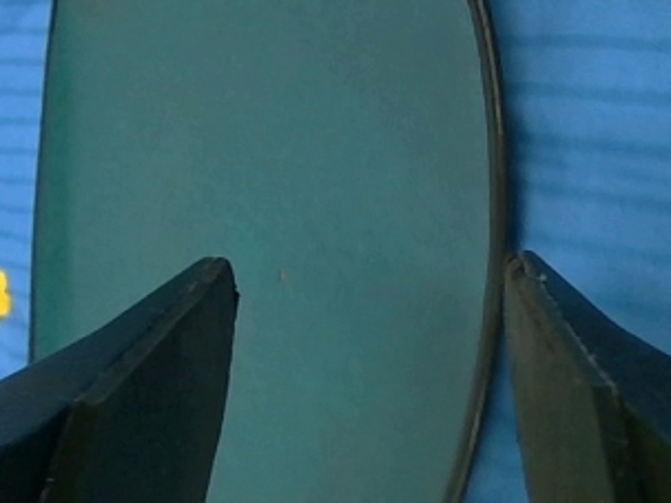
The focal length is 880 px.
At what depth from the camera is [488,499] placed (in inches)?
8.79

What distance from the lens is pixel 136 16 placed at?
274mm

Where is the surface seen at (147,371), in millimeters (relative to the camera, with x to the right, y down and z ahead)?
(-21, 13, 100)

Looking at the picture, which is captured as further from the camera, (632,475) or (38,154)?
(38,154)

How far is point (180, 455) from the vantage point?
114mm

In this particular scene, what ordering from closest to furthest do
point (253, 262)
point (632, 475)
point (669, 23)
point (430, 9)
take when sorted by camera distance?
point (632, 475) < point (669, 23) < point (430, 9) < point (253, 262)

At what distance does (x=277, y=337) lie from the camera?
0.254 m

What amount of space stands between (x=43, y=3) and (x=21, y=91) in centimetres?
3.7

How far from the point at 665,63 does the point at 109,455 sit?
14.3 centimetres

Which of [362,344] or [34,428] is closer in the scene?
[34,428]

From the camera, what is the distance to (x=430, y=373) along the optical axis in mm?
218

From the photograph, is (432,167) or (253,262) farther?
(253,262)

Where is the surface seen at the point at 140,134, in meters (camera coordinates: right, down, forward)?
(-0.062, -0.038, 0.281)

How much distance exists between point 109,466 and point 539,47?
14.5 centimetres

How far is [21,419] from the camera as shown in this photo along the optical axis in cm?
8.3

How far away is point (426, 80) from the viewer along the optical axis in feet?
0.679

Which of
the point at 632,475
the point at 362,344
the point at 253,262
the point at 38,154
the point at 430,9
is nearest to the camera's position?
the point at 632,475

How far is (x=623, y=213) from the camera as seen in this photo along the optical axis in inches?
7.53

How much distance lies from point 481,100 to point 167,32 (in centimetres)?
11.4

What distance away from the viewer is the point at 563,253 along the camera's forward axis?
0.202 meters

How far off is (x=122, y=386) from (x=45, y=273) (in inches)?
9.46

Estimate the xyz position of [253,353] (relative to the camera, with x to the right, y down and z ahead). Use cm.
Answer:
(-2.3, 2.9, 26.2)

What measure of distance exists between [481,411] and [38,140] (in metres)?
0.208
